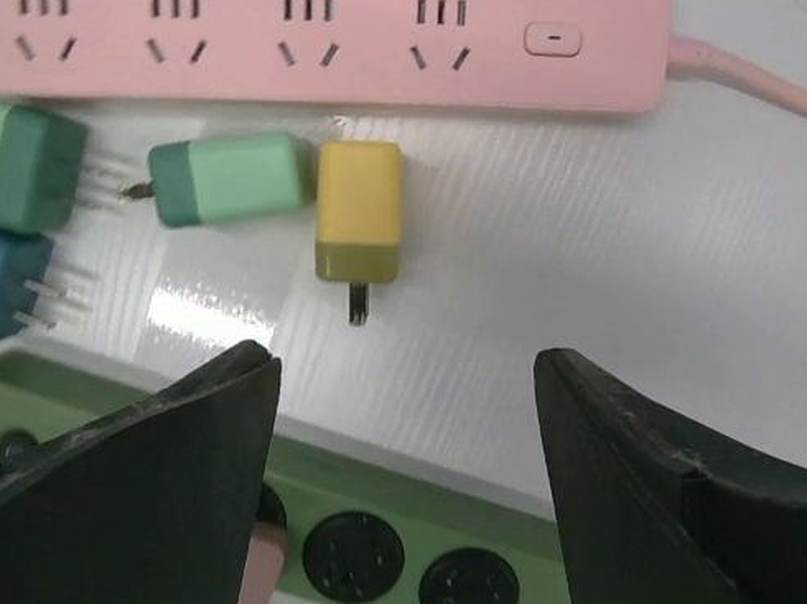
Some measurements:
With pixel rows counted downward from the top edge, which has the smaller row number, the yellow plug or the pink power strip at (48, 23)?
The pink power strip

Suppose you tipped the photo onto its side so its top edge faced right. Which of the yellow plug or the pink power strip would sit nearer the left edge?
The yellow plug

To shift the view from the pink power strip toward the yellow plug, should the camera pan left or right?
Right

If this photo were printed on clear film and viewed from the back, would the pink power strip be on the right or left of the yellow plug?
Right

